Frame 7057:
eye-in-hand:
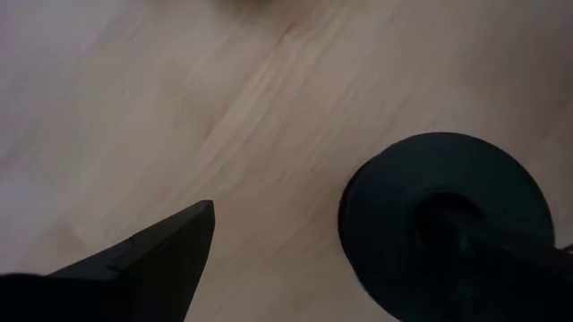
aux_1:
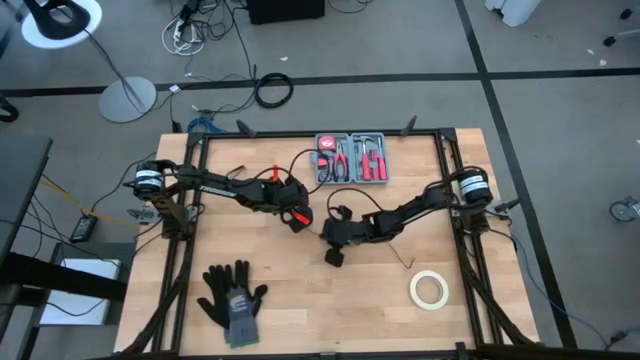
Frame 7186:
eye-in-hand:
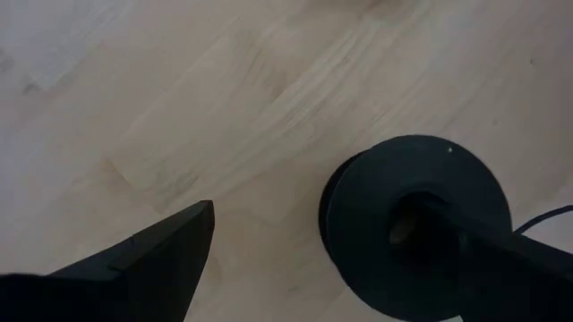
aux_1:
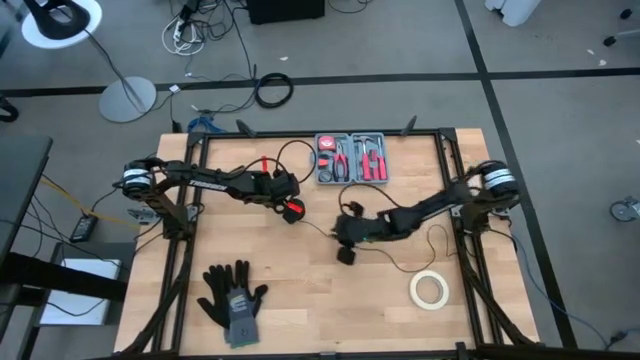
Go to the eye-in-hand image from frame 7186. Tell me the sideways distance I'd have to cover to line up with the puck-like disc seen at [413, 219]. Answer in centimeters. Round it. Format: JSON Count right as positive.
{"right_cm": 4}
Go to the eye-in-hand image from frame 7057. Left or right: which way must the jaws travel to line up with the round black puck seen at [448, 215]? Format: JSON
{"result": "right"}
